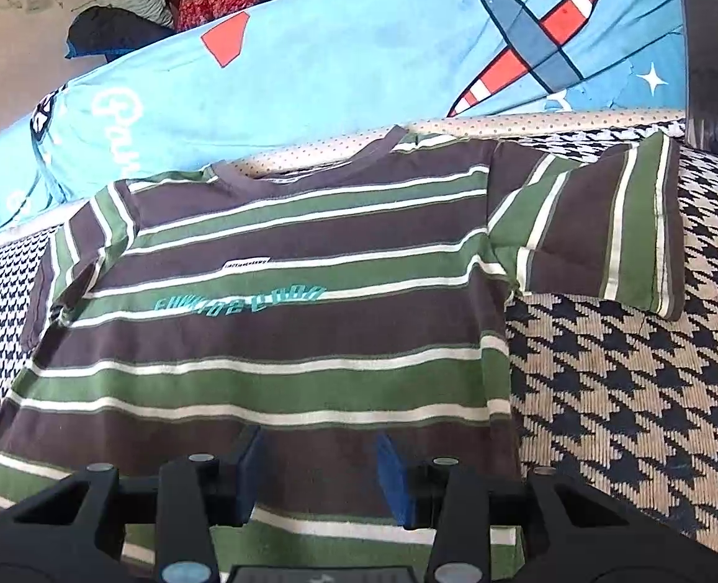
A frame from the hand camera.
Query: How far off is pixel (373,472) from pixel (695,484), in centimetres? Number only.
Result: 13.2
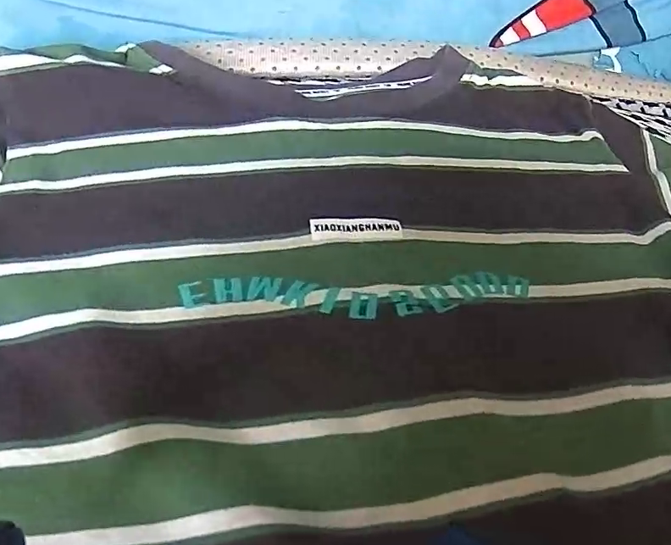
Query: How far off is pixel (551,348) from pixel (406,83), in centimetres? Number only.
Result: 19.5
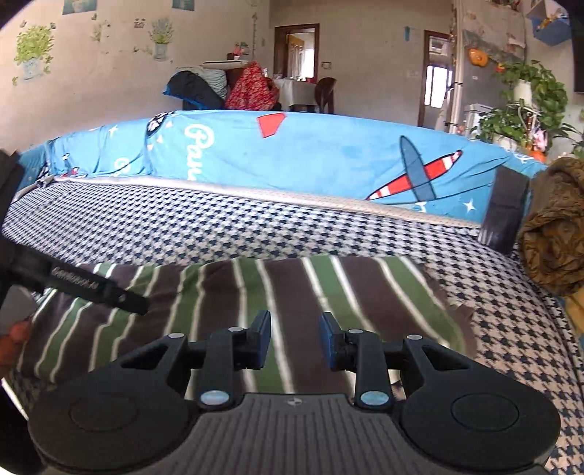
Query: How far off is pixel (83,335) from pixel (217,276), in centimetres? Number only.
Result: 16.7
